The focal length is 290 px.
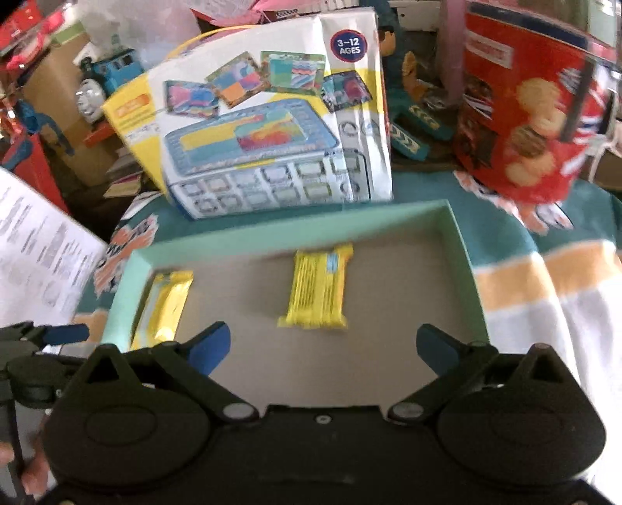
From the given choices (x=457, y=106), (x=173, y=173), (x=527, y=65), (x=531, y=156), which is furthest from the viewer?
(x=457, y=106)

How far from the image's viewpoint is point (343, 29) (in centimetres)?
18.2

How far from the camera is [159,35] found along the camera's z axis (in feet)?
1.221

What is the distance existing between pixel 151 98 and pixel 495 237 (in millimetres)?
409

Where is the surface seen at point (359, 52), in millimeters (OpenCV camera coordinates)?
(31, -171, 198)

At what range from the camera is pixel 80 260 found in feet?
1.363

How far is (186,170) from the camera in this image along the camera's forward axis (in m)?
0.327

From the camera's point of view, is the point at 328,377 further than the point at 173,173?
No

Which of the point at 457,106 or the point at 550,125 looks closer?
the point at 550,125

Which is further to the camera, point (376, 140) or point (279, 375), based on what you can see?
point (376, 140)

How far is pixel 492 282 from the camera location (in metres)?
0.259

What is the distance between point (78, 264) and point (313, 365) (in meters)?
0.497

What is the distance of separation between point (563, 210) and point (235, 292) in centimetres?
43.5

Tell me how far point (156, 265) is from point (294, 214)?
0.667 ft

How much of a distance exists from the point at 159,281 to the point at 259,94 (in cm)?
25.6

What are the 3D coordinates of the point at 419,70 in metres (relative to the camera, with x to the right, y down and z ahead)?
(0.220, -0.423, 0.532)

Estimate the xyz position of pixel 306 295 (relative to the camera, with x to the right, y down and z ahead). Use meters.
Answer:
(-0.016, 0.038, 0.273)

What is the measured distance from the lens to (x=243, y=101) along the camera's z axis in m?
0.247

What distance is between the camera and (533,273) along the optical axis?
0.799 ft

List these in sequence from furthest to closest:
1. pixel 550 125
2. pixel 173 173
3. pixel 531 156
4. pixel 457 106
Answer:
1. pixel 457 106
2. pixel 173 173
3. pixel 531 156
4. pixel 550 125

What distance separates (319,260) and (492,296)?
0.595 ft

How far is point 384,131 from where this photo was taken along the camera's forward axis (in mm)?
268

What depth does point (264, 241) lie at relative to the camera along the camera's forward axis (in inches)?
12.09
